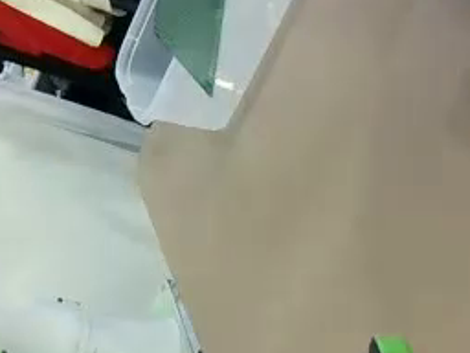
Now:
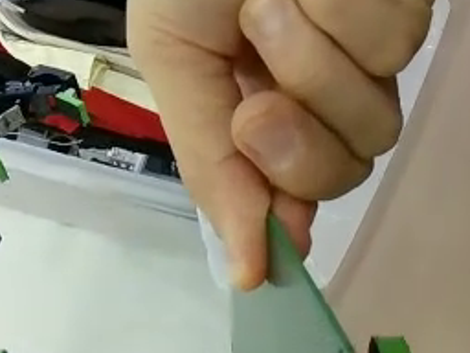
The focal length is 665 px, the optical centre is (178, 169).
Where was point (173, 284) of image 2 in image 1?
[63, 189]
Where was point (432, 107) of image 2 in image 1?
out of view
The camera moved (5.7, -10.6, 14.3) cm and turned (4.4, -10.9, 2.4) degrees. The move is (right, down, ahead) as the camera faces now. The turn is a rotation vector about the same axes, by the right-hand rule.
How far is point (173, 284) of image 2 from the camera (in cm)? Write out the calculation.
In image 1: (63, 189)
Lens distortion: small
Without the rotation = (63, 189) rotated by (-4.4, 10.9, -2.4) degrees = (192, 242)
Parallax in y = 242 - 284 = -42 px
Pixels from centre = 242 - 169 = 73 px
Depth = (focal length * move down - pixels from centre * move ahead) / parallax = (665 * (-10.6) - 73 * 14.3) / (-42) = (-7049 - 1043.9) / (-42) = -8092.9 / (-42) = 192.7 cm
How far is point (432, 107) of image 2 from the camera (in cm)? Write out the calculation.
In image 1: out of view, so can't triangulate
Estimated depth ≈ 51.4 cm
